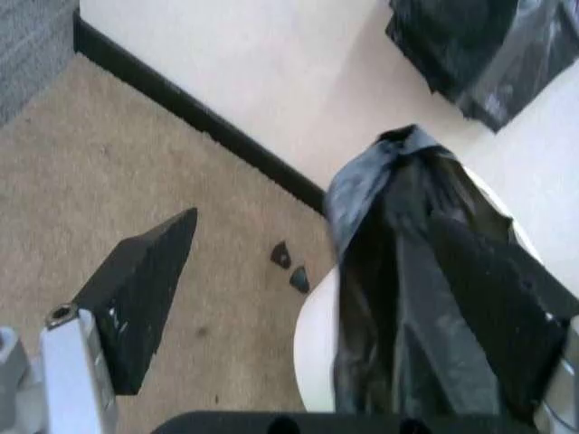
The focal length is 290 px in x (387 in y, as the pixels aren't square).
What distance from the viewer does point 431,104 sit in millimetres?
521

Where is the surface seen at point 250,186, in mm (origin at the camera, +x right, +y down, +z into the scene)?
(-85, -53, 638)

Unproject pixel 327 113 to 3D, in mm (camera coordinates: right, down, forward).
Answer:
(74, -152, 564)

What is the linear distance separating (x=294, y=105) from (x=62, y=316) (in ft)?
1.737

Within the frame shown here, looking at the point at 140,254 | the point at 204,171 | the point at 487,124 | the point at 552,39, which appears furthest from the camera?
the point at 204,171

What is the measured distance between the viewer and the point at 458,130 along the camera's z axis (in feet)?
1.767

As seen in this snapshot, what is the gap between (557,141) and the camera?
0.516 m

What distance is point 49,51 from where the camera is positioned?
0.522 m

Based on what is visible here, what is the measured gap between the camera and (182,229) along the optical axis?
11.4 cm

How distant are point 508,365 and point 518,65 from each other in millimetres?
465

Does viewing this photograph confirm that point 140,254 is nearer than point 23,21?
Yes

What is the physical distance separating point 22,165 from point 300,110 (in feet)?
1.483

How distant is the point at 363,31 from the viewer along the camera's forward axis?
1.540ft

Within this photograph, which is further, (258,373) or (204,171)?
(204,171)

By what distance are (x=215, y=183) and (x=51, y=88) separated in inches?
11.90

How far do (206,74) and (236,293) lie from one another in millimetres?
313

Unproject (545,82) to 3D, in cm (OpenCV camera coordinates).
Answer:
(38.7, -15.5, 44.3)

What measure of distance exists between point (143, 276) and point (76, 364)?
0.027 meters

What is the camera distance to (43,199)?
1.405 feet

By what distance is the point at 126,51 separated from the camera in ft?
1.802

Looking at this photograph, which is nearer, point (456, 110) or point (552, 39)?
point (552, 39)

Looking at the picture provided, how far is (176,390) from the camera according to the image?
1.376 ft

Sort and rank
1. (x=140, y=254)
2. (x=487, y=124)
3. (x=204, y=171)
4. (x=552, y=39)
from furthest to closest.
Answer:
(x=204, y=171) → (x=487, y=124) → (x=552, y=39) → (x=140, y=254)
